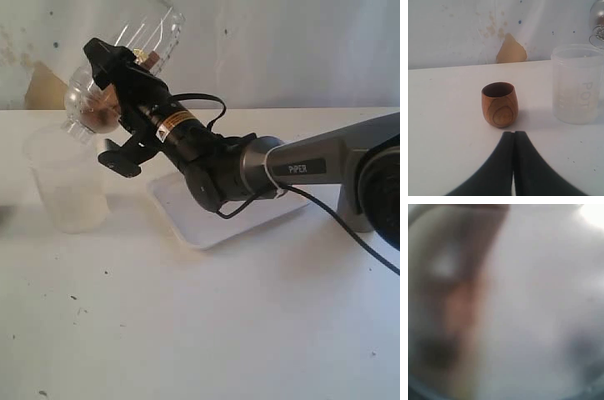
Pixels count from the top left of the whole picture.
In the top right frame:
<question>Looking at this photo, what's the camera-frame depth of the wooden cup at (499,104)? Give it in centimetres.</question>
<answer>37.4</answer>
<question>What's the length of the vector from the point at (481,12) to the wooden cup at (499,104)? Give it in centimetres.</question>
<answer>40.2</answer>
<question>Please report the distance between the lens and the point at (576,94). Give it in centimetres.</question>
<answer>36.8</answer>
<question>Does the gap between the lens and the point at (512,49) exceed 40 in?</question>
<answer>no</answer>
